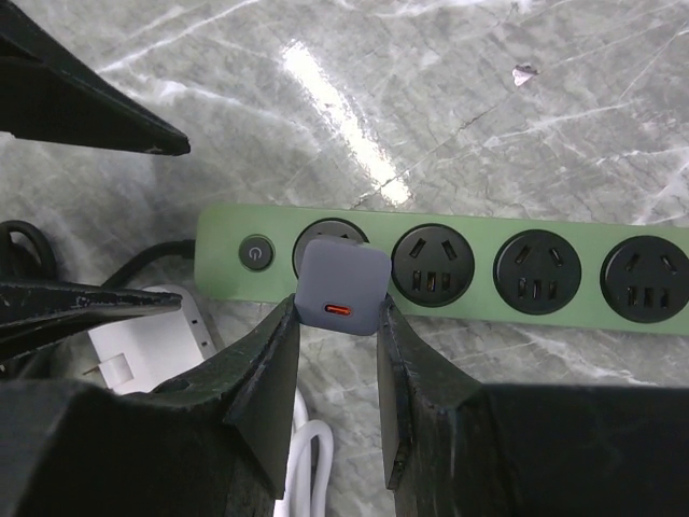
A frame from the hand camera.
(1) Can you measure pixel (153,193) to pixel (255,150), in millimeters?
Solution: 63
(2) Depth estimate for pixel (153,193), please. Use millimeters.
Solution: 233
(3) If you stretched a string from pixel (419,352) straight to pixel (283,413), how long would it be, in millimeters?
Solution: 37
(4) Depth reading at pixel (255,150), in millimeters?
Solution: 227
